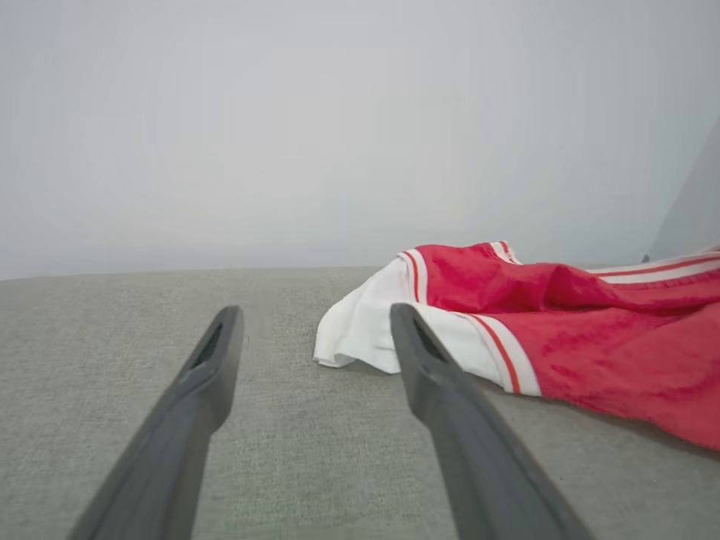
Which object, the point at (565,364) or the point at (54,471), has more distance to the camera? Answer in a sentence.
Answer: As for the point at (565,364) and the point at (54,471), the farther away is the point at (565,364).
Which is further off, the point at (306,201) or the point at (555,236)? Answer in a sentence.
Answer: Comparing the point at (555,236) and the point at (306,201), the more distant object is the point at (555,236).
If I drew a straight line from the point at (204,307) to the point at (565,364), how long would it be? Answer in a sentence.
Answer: Measured in 3D, the distance from the point at (204,307) to the point at (565,364) is 26 cm.
